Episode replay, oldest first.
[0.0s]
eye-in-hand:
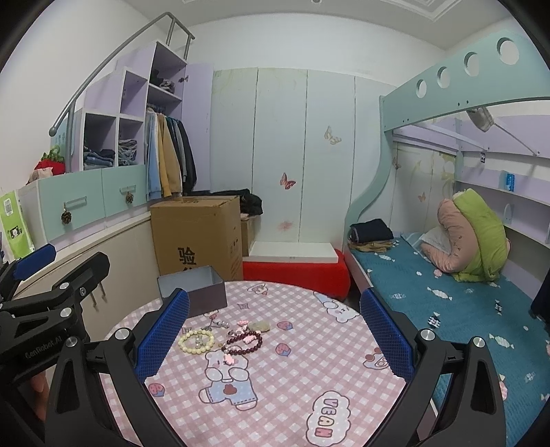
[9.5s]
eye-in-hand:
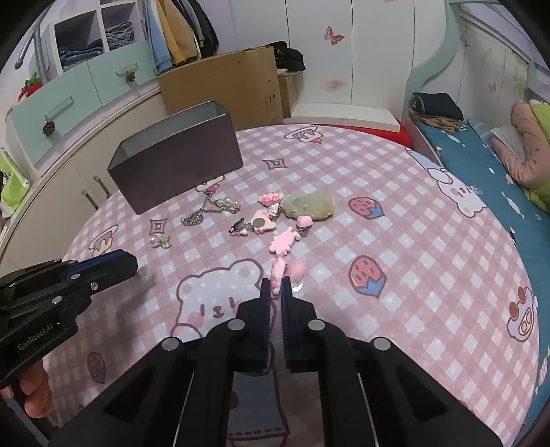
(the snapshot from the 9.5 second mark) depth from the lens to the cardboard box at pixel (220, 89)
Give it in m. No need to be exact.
0.7
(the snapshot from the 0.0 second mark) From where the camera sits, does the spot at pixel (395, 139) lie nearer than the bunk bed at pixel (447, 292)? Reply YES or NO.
NO
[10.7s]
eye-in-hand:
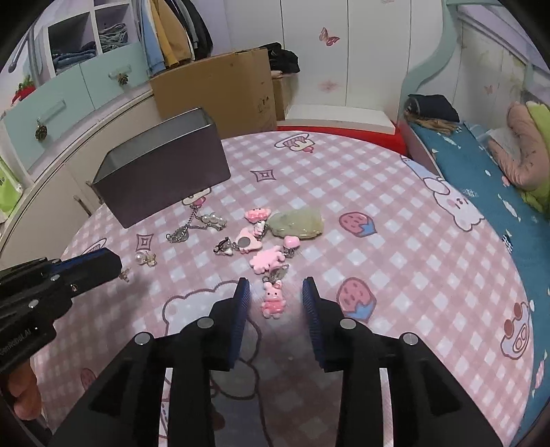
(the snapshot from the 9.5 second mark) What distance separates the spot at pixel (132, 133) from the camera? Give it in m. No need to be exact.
0.6
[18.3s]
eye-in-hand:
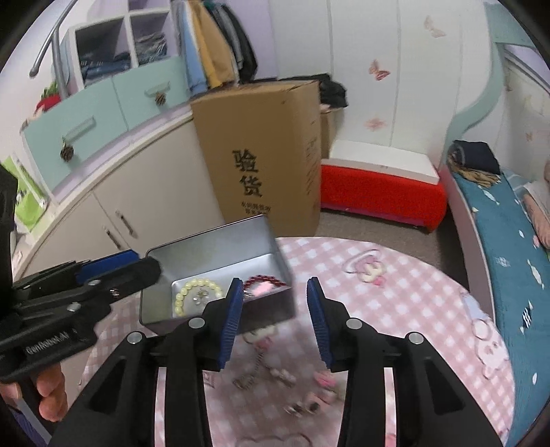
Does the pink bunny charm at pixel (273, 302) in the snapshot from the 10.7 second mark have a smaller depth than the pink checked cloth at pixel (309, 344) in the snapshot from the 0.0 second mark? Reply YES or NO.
YES
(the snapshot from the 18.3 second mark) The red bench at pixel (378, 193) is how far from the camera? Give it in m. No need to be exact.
1.1
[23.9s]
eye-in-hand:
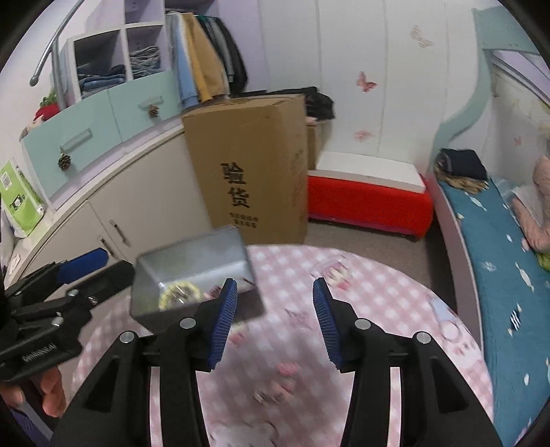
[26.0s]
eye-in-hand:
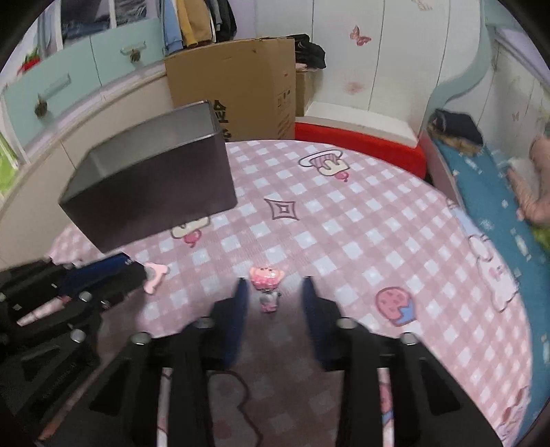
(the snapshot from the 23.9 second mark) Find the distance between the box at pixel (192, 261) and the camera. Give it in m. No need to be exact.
0.3
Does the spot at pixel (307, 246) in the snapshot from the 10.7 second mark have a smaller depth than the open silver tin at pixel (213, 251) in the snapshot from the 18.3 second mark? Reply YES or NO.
YES
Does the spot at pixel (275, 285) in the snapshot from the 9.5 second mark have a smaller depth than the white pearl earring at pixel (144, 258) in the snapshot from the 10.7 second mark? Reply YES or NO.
YES
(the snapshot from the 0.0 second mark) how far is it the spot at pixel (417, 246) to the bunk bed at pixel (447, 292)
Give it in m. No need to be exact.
0.6
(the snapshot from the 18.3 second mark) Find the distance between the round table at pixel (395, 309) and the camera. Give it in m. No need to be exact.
0.2
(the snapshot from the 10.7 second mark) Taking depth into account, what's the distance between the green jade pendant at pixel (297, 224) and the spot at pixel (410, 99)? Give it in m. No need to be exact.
1.3
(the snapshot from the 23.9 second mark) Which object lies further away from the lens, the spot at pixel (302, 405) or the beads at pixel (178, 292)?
beads at pixel (178, 292)
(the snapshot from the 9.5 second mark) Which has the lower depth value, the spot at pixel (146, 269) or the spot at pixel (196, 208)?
spot at pixel (146, 269)
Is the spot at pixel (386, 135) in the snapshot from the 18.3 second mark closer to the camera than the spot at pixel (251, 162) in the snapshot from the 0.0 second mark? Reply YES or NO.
YES
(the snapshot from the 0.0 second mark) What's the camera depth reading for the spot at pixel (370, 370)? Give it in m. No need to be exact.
0.3
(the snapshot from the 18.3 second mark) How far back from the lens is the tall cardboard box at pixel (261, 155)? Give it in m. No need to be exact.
0.8
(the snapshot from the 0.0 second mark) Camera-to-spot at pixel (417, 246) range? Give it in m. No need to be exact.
1.5
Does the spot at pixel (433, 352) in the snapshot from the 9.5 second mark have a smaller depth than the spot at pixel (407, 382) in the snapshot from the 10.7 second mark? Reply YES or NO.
NO
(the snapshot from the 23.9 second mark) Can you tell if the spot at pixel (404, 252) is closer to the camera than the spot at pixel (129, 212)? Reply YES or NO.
NO
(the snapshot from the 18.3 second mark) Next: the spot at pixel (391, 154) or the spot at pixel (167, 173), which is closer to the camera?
spot at pixel (167, 173)
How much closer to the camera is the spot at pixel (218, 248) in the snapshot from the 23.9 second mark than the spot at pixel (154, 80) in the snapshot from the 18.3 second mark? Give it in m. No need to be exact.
0.3
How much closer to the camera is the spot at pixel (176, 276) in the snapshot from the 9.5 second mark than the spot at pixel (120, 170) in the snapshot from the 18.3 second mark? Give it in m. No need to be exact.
0.4
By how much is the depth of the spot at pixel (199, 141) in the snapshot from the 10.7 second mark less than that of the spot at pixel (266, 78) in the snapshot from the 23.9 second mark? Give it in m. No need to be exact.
0.9
